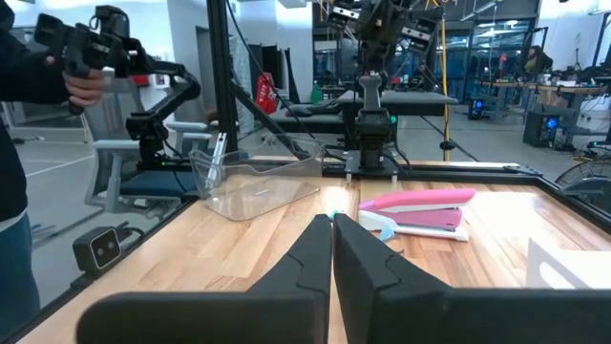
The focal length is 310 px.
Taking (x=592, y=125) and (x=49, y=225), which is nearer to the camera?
(x=49, y=225)

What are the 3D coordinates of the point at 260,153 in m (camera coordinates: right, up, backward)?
(-0.105, 0.052, -0.764)

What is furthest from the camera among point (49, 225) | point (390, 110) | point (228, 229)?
point (49, 225)

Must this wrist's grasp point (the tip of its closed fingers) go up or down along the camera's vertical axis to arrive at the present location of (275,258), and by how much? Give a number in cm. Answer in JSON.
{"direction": "down", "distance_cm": 10.1}

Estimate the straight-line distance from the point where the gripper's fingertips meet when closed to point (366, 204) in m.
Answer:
0.414

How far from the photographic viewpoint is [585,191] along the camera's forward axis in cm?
58.3

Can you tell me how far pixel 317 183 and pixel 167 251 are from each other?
34.2 cm

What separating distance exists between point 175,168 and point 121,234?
415 millimetres

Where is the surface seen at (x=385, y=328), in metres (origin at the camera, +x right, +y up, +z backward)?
(0.015, -0.029, -0.057)

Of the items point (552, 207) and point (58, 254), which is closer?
point (552, 207)

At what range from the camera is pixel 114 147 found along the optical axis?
1.363 meters

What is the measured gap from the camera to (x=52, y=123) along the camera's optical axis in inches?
174.44

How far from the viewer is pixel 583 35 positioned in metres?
4.329

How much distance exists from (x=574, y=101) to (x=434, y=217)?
16.291 feet

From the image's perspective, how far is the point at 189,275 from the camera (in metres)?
0.405

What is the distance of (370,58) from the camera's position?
2.017ft

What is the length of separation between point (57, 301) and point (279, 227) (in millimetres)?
303

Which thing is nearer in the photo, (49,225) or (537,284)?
(537,284)

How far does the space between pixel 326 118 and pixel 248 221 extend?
2.838 ft

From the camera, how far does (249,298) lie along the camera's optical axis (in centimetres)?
3.4

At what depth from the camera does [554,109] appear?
4.149 meters

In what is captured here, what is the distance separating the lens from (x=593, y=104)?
158.96 inches

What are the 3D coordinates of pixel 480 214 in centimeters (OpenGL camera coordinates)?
(32.4, -7.2, -55.9)

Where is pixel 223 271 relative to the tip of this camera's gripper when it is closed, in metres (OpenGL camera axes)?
(-0.115, -0.111, -0.302)

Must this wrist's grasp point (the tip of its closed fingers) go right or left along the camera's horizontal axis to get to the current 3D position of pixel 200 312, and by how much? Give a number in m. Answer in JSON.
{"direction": "left", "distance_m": 0.022}

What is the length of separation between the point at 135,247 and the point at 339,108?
1094 millimetres

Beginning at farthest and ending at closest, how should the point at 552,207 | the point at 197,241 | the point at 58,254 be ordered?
the point at 58,254
the point at 552,207
the point at 197,241
